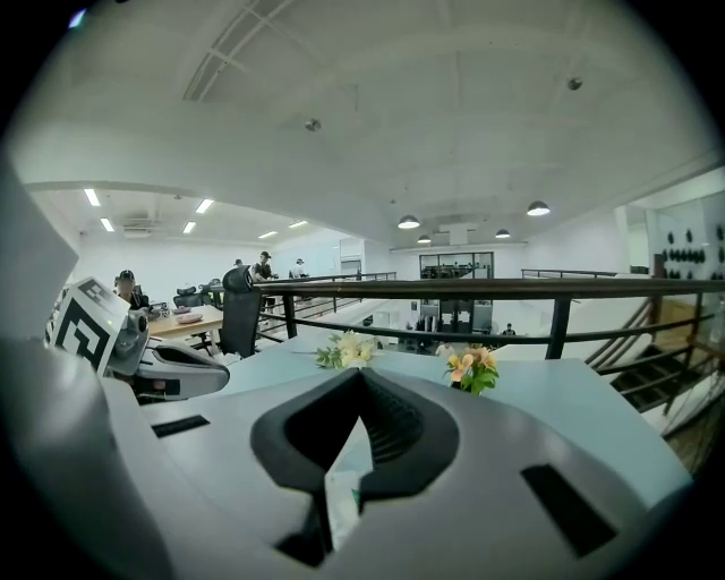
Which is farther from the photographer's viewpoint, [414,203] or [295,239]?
[295,239]

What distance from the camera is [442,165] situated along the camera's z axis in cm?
302.0

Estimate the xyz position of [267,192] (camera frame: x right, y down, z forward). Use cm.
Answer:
(-156.5, -154.0, 233.9)

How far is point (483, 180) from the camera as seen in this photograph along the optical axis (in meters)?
3.20

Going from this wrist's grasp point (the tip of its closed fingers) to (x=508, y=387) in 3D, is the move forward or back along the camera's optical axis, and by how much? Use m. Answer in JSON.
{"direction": "forward", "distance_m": 0.220}

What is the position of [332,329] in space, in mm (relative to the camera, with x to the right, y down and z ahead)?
(-173, 223, 888)

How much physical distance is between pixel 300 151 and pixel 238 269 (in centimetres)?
259.1

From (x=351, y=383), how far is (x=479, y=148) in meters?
4.14

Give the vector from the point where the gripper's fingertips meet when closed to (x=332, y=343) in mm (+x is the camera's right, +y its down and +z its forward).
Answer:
(-105, 143, 464)

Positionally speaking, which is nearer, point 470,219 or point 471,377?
point 471,377

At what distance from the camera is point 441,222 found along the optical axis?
5266 millimetres

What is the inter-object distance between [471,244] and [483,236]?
48.3 centimetres

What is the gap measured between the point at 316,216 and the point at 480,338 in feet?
11.70

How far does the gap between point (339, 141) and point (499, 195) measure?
164.18 inches

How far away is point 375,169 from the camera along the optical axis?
10.662 feet

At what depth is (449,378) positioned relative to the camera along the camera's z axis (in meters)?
0.41

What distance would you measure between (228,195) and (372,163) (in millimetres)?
2711

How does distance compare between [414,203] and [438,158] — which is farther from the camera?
[414,203]

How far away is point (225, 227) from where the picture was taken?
4.49m

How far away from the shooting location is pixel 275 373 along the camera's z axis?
1.540 feet

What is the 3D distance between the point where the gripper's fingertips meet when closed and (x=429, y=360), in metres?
0.52

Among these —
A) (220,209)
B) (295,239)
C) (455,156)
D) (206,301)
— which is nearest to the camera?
(206,301)

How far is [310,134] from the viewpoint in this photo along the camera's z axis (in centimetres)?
225.3

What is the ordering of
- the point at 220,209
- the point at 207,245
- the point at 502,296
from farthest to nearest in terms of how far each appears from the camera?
the point at 207,245
the point at 220,209
the point at 502,296

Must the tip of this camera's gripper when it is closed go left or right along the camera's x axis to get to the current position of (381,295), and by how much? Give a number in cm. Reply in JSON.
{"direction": "right", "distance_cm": 7.7}

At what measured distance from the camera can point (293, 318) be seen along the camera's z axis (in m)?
1.04

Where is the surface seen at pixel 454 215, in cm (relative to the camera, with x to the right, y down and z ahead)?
(289.6, -230.8, 492.2)
